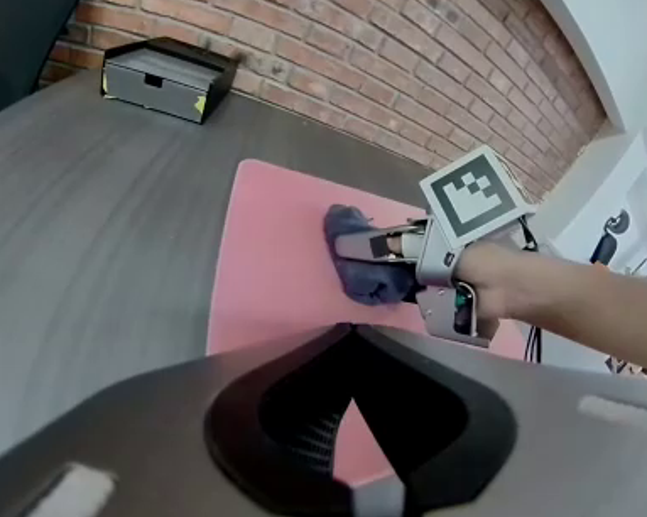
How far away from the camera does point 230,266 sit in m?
0.244

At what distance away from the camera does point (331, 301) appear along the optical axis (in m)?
0.269

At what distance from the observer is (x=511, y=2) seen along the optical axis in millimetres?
383

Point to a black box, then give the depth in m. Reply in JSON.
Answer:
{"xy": [164, 80], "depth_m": 0.317}

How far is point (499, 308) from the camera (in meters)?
0.188

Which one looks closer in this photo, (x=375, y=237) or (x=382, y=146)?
(x=375, y=237)

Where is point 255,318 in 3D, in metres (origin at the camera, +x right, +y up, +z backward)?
(-0.058, -0.052, -0.222)

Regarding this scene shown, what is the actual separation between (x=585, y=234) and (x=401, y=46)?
1450mm

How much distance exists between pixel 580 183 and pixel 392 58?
1.176 meters

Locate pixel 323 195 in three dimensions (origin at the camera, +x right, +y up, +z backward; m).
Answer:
(-0.001, 0.100, -0.396)

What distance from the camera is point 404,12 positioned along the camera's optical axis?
43.2 cm

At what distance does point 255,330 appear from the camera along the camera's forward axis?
216 millimetres

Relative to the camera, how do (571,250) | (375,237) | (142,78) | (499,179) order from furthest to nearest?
1. (571,250)
2. (142,78)
3. (375,237)
4. (499,179)

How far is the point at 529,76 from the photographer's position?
0.564 metres

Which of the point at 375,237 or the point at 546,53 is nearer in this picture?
the point at 375,237

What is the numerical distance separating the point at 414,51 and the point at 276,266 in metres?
0.671

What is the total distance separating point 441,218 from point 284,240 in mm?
178

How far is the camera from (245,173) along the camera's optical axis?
347mm
